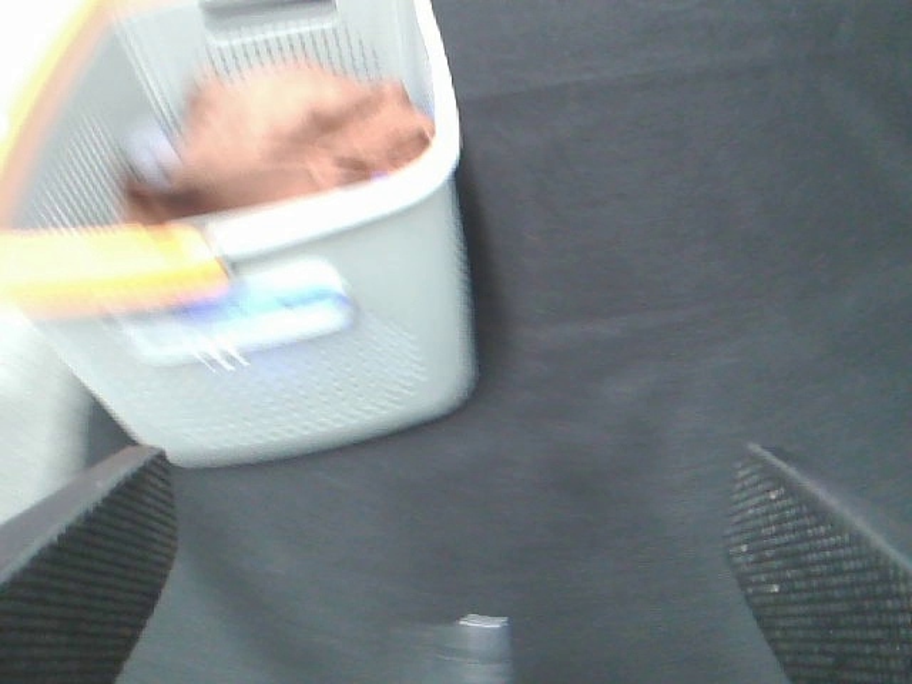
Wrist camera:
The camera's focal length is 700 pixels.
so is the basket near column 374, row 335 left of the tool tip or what Yes.
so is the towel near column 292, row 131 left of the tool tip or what Yes.
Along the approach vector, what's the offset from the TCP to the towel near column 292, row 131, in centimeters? 43.1 cm.
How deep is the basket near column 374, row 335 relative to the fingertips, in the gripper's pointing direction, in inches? 10.2 in.
